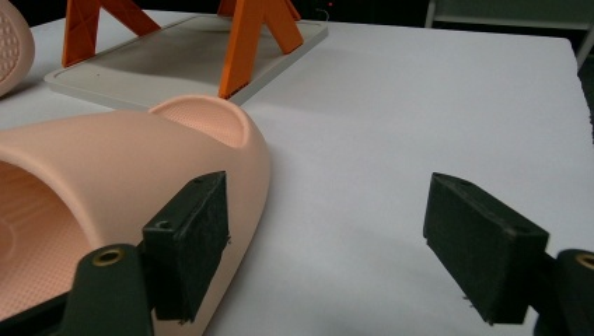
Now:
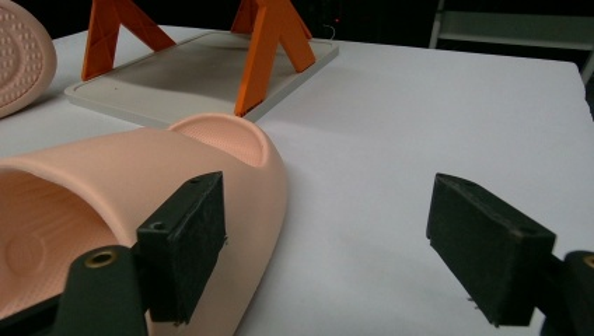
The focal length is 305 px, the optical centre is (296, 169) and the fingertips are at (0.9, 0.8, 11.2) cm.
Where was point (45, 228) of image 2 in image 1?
[14, 214]
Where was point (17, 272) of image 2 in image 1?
out of view
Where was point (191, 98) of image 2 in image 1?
[175, 83]
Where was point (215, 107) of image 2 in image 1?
[198, 90]
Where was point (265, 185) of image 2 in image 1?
[246, 166]
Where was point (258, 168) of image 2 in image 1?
[239, 149]
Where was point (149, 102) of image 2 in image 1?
[131, 88]
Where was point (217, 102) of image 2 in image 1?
[202, 86]
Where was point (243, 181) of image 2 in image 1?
[222, 163]
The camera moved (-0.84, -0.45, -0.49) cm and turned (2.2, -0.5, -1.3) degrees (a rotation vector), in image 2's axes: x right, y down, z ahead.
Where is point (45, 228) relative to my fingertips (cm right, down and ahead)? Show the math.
Same point in image 1: (14, 214)
Lens distortion: small
Without the rotation = (14, 214) rotated by (-2.2, 0.5, 1.3) degrees = (16, 219)
Parallax in x = 16 − 45 = -29 px
Pixels from centre = 16 − 296 = -280 px
Depth = (focal length × move right − pixels from centre × move ahead) ÷ parallax = (305 × (-0.84) − (-280) × (-0.49)) ÷ (-29) = (-256.2 − 137.2) ÷ (-29) = -393.4 ÷ (-29) = 13.6 cm
Right of the camera = (x − centre x) × depth ÷ focal length = (45 − 296) × 13.6 ÷ 305 = -11.2 cm
Down from the camera = (y − centre y) × depth ÷ focal length = (228 − 169) × 13.6 ÷ 305 = 2.6 cm
Offset = (right, down, depth) − fingertips = (-11.2, 2.6, 13.6) − (0.9, 0.8, 11.2) = (-12.1, 1.8, 2.4) cm
Between the fingers? no
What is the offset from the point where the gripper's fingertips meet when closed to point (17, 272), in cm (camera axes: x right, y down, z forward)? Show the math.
Same point in image 1: out of view, so can't triangulate
Depth by eye ≈ 12.7 cm
Right of the camera = (x − centre x) × depth ÷ focal length = (17 − 296) × 12.7 ÷ 305 = -11.6 cm
Down from the camera = (y − centre y) × depth ÷ focal length = (272 − 169) × 12.7 ÷ 305 = 4.3 cm
Offset = (right, down, depth) − fingertips = (-11.6, 4.3, 12.7) − (0.9, 0.8, 11.2) = (-12.5, 3.5, 1.5) cm
Between the fingers? no
